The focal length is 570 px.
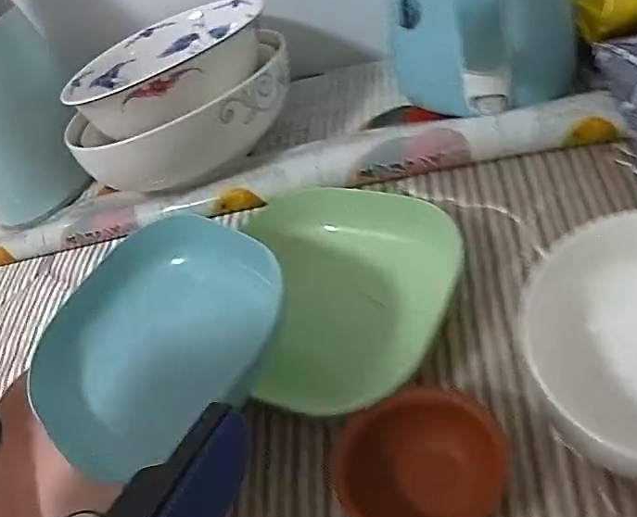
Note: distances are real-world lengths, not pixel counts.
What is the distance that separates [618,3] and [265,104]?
27.9cm

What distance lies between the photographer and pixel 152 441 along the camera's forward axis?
259 millimetres

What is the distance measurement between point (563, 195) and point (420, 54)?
0.144 metres

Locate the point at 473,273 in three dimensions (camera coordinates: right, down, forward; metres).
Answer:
(0.086, 0.009, 0.309)

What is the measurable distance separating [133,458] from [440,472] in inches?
5.64

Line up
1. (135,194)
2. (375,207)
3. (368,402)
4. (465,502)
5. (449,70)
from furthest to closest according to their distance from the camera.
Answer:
(135,194), (449,70), (375,207), (368,402), (465,502)

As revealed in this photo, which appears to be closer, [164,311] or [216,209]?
[164,311]

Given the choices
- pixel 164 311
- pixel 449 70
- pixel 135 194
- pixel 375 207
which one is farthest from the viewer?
pixel 135 194

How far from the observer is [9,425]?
313 millimetres

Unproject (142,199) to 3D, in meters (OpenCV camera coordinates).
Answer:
(-0.138, -0.044, 0.428)

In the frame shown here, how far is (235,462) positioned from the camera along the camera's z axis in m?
0.107

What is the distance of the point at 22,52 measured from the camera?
43.3cm

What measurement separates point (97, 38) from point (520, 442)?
0.525m

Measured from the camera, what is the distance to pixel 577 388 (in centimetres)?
20.8

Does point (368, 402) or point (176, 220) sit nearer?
point (368, 402)

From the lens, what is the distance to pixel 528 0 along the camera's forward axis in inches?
13.13

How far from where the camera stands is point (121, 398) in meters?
0.287

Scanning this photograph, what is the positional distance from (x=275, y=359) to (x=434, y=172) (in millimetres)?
168

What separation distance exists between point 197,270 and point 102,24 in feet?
1.137

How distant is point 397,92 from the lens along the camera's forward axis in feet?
1.526

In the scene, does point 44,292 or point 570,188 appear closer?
point 570,188

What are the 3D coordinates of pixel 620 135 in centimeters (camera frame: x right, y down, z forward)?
(19.9, -8.4, 33.7)

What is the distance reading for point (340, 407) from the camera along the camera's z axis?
0.814ft
